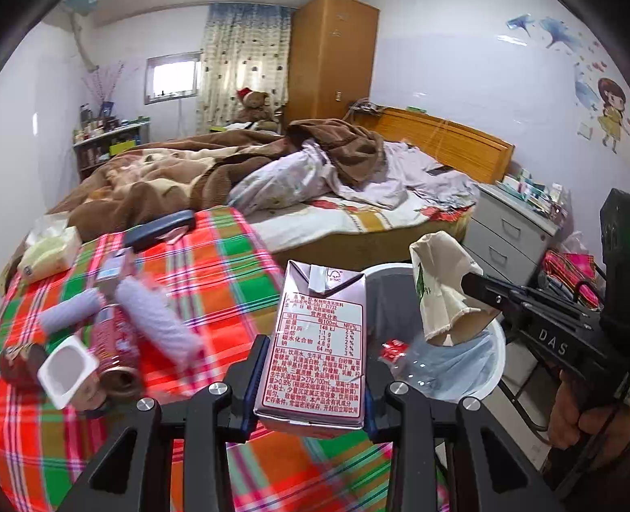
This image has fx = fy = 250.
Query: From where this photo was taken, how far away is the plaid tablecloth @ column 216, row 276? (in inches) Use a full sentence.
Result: The plaid tablecloth @ column 216, row 276 is at a depth of 12.5 in.
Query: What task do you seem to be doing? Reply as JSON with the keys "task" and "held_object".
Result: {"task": "throwing rubbish from the table into a bin", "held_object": "drink carton"}
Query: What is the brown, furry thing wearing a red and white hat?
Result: A teddy bear
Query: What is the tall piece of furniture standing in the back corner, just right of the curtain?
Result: A wooden wardrobe
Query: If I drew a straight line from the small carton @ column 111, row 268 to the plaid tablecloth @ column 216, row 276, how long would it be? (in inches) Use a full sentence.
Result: From the small carton @ column 111, row 268 to the plaid tablecloth @ column 216, row 276 it is 5.7 in.
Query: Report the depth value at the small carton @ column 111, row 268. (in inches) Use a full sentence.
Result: The camera is separated from the small carton @ column 111, row 268 by 8.9 in.
